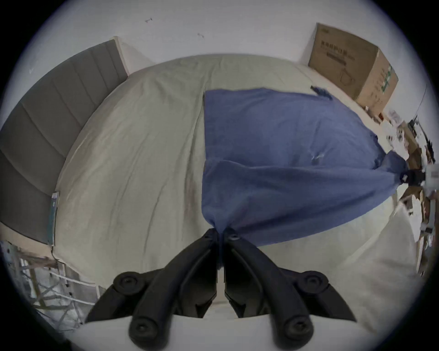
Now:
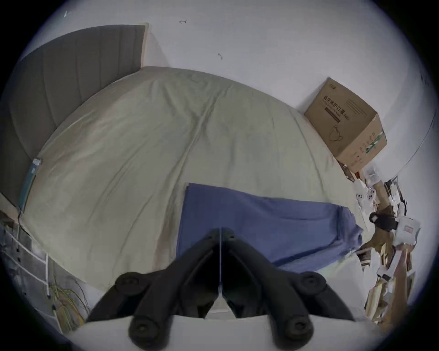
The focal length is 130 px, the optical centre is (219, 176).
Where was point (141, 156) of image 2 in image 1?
[148, 146]
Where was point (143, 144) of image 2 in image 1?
[147, 135]
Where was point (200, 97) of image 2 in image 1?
[194, 76]
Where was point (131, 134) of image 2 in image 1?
[134, 132]
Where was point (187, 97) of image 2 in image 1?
[181, 81]
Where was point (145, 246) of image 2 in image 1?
[169, 236]
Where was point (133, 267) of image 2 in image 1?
[160, 263]
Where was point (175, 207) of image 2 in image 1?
[194, 185]
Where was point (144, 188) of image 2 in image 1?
[157, 175]
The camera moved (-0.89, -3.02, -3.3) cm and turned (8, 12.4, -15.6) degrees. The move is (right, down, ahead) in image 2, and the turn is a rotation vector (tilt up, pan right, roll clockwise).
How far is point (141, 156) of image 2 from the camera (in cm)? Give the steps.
Match in image 1: (148, 146)
Lens distortion: too large to triangulate
Depth by eye ≈ 24.0 cm
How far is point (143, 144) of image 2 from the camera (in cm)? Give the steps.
Match in image 1: (147, 135)
Lens distortion: too large to triangulate
Depth by eye ≈ 25.8 cm
